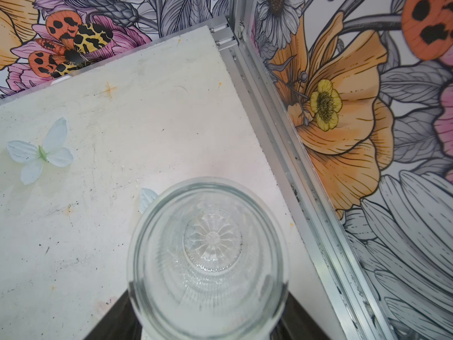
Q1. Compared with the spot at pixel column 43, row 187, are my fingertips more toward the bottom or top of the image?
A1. The fingertips are nearer the bottom of the image than the spot at pixel column 43, row 187.

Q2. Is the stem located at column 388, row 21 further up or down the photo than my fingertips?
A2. The stem located at column 388, row 21 is further up in the photo.

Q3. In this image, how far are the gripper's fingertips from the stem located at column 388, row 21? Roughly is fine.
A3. 25 centimetres from the fingertips.

